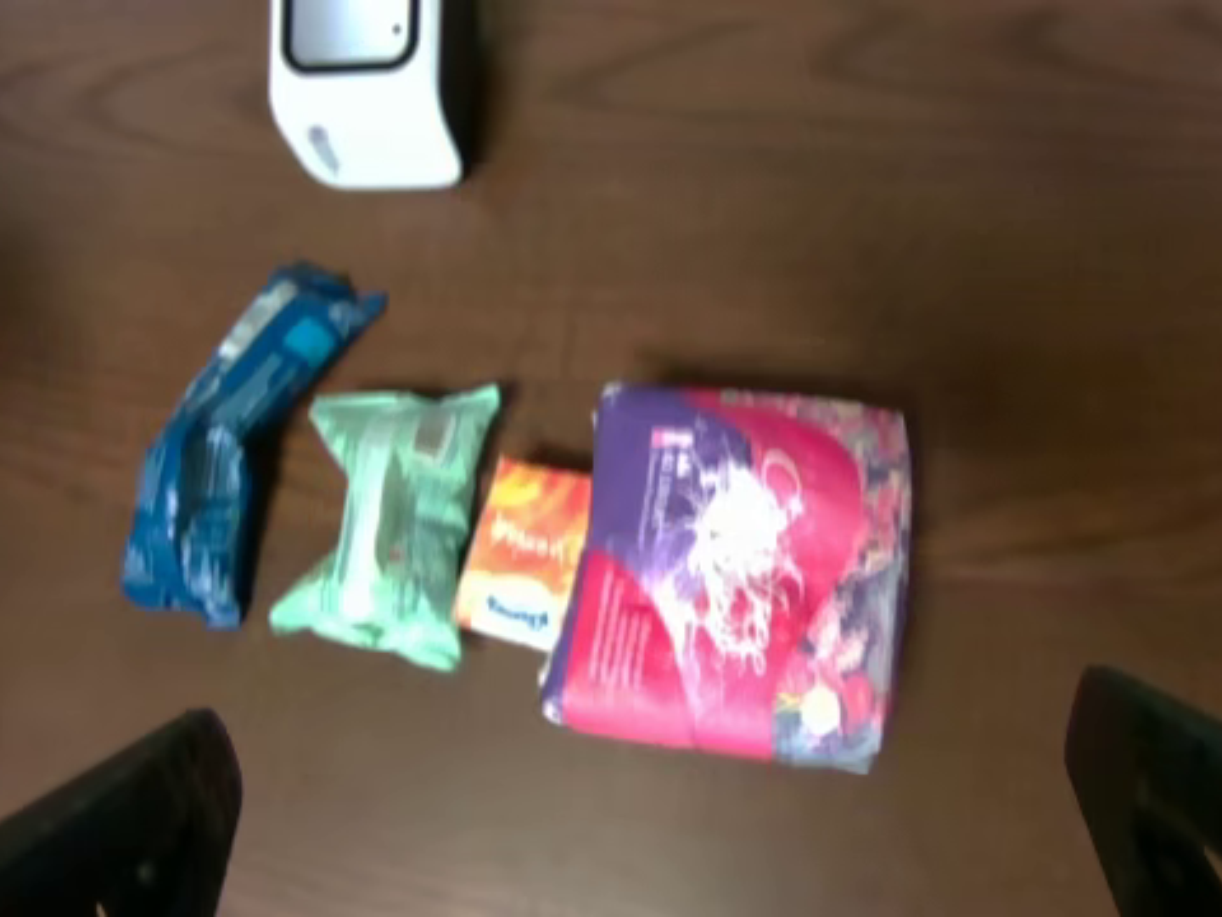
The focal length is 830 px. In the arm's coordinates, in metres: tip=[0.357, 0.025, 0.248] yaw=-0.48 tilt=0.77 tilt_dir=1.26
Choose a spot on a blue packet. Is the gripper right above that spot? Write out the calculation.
Blue packet: at (309, 317)
Spot straight below the gripper: (725, 743)
Error right in the image ≈ -0.190 m
Error up in the image ≈ 0.187 m
Image right, in the arm's axes = (cos(yaw), sin(yaw)) = (cos(-0.48), sin(-0.48)) = (0.887, -0.462)
Image up, in the arm's axes = (-sin(yaw), cos(yaw)) = (0.462, 0.887)
Move = error right · image right + error up · image up = -0.190 · (0.887, -0.462) + 0.187 · (0.462, 0.887) = (-0.082, 0.254) m
Target = tip + move = (0.357, 0.025) + (-0.082, 0.254) = (0.275, 0.279) m
Distance to move = √((-0.082)² + 0.254²) = 0.267 m
Lined up (within 0.02 m)? 0.267 ≥ 0.02, so no
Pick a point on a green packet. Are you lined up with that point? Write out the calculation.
Green packet: at (370, 599)
Spot straight below the gripper: (725, 743)
Error right in the image ≈ -0.140 m
Error up in the image ≈ 0.052 m
Image right, in the arm's axes = (cos(yaw), sin(yaw)) = (cos(-0.48), sin(-0.48)) = (0.887, -0.462)
Image up, in the arm's axes = (-sin(yaw), cos(yaw)) = (0.462, 0.887)
Move = error right · image right + error up · image up = -0.140 · (0.887, -0.462) + 0.052 · (0.462, 0.887) = (-0.100, 0.111) m
Target = tip + move = (0.357, 0.025) + (-0.100, 0.111) = (0.257, 0.136) m
Distance to move = √((-0.100)² + 0.111²) = 0.149 m
Lined up (within 0.02 m)? 0.149 ≥ 0.02, so no
